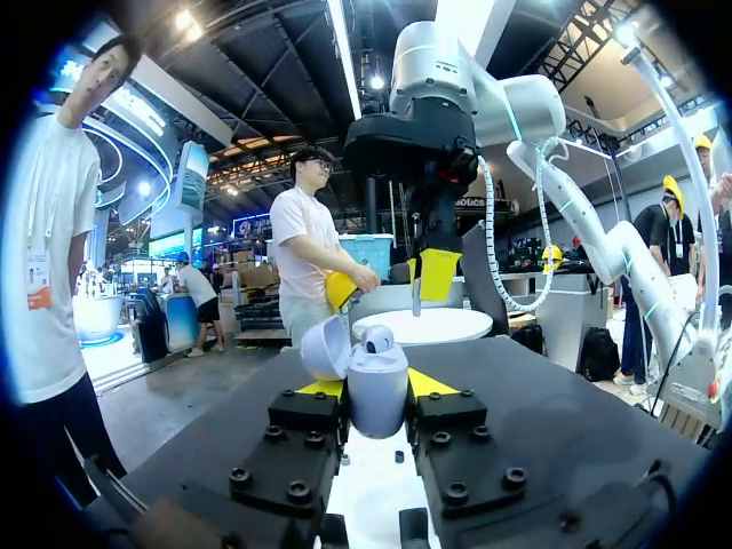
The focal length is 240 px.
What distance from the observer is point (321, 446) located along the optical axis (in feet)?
0.200

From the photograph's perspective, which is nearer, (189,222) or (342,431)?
(342,431)

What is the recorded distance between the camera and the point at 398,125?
16.3cm

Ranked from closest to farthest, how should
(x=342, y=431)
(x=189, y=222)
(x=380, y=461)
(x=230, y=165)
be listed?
(x=342, y=431) → (x=380, y=461) → (x=189, y=222) → (x=230, y=165)

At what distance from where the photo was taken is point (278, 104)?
3.417 m

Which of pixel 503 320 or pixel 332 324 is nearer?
pixel 332 324

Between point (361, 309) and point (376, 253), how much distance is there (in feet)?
1.156

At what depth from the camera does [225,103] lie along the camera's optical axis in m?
3.062

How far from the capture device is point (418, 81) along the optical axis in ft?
0.554

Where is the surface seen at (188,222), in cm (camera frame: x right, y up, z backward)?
(-289.9, 88.4, -278.4)

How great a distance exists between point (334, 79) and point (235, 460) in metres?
4.457

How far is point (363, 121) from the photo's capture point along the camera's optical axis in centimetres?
16.7

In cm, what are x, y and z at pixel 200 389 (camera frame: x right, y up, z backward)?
(-156.7, -97.3, -155.1)

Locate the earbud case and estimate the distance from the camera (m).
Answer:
(378,394), 0.090 m

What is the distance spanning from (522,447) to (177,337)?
3.386m

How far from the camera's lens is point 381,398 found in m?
0.090

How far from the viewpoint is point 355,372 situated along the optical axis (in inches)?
3.61

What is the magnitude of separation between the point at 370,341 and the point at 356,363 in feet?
0.039
